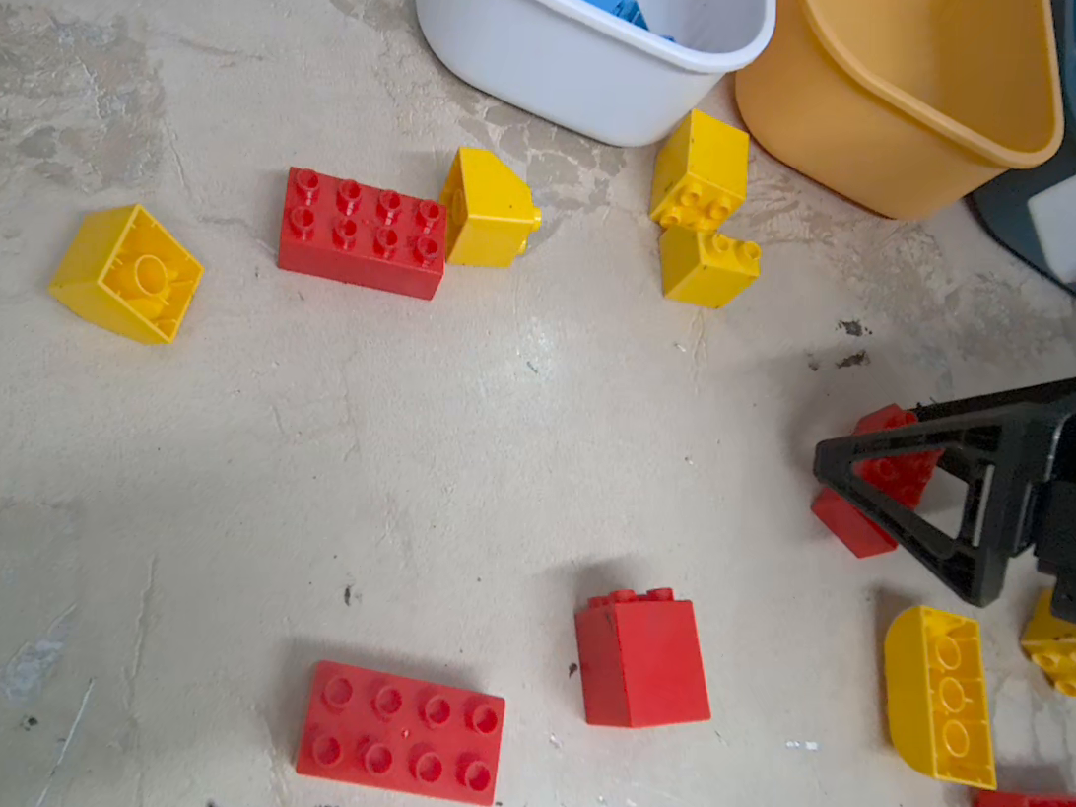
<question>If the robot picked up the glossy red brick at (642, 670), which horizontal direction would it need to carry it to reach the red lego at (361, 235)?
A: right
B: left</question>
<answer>B: left</answer>
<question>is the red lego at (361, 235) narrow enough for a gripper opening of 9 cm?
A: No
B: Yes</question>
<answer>B: Yes</answer>
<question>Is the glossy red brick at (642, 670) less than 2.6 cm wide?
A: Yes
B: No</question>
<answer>B: No</answer>
